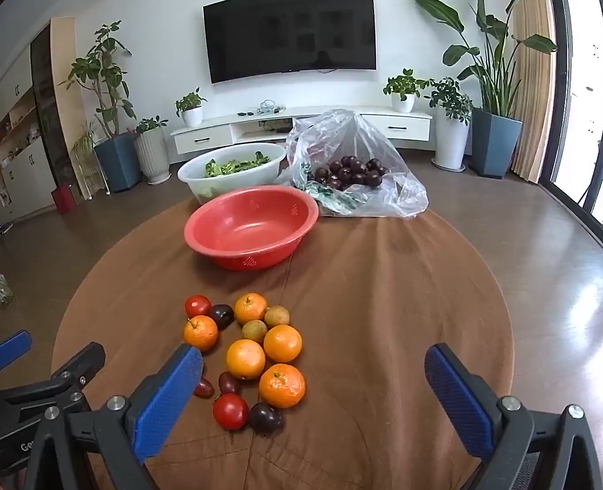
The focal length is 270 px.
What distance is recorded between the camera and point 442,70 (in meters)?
2.015

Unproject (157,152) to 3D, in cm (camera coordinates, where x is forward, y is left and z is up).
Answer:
(211.2, 130.3, 85.4)

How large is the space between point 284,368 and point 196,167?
19.54 inches

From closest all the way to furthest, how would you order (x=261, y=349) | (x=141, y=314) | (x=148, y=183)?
(x=261, y=349) < (x=141, y=314) < (x=148, y=183)

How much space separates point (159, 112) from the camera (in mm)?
2382

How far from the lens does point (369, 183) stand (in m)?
0.441

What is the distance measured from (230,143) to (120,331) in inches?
89.26

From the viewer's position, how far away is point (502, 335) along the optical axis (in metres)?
0.215

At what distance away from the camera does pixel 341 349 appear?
0.237 m

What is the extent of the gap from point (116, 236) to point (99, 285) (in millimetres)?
1522

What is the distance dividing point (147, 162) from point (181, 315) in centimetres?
237.1

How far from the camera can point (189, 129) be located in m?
2.177

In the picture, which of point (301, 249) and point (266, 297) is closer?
point (266, 297)

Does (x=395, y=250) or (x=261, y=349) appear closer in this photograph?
(x=261, y=349)

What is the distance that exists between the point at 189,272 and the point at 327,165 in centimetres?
31.6

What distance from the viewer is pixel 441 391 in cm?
7.5

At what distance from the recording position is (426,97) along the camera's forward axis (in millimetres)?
2112

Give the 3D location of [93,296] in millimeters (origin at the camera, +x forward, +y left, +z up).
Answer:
(320, 321, -71)

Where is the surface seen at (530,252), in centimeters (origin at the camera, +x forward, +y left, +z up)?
(111.0, -126.8, -1.0)

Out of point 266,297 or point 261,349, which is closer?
point 261,349

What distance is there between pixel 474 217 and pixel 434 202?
28.0 cm

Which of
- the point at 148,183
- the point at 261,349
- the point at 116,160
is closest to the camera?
the point at 261,349

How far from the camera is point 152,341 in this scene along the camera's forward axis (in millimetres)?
254
